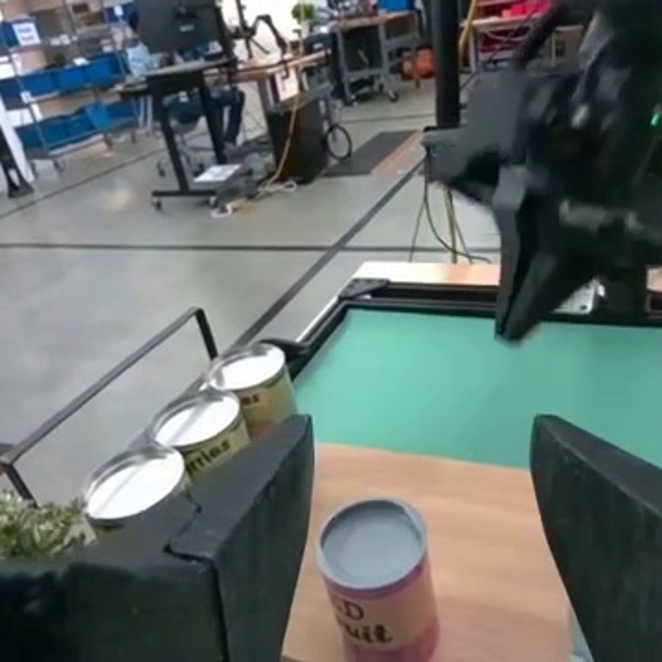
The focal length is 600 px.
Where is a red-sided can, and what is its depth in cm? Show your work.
Pixel: (374, 570)
Opposite edges: (326, 589), (430, 575)
Size in the image = √((430 - 326)² + (589 - 575)²) = 105 px
Real size ≈ 5.8 cm
Depth = focal length · real size / size in the image = 600 · 5.8 / 105 = 33.1 cm
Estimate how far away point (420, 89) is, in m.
6.356
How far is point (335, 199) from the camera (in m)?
4.135
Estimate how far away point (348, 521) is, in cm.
35.6
